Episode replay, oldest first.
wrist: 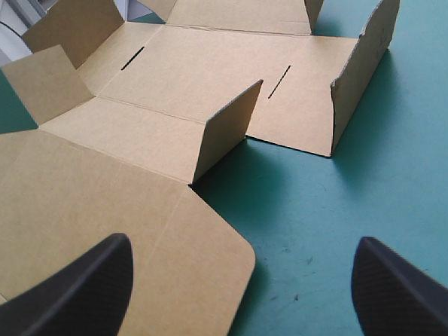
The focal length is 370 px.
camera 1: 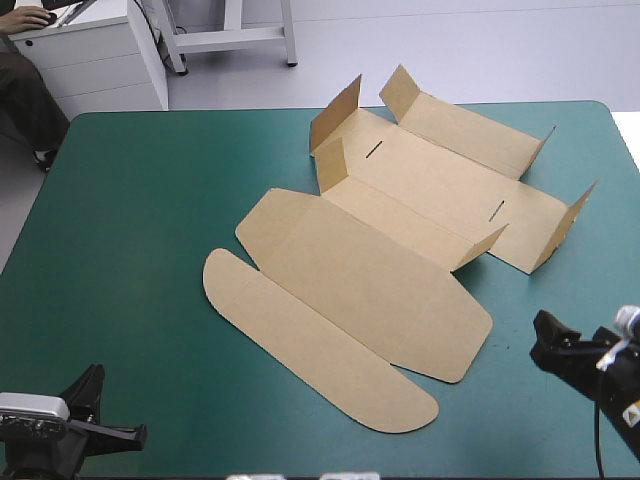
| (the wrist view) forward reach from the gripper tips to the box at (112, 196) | 26.5 centimetres. |
